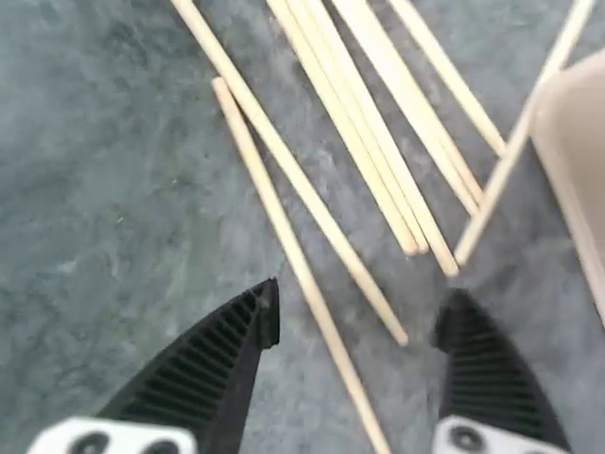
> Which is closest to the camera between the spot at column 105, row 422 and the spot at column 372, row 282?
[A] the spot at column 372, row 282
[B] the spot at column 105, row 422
[B]
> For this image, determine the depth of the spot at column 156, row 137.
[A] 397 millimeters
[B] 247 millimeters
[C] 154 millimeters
[C]
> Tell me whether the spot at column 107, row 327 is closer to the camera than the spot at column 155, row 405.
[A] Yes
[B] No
[B]
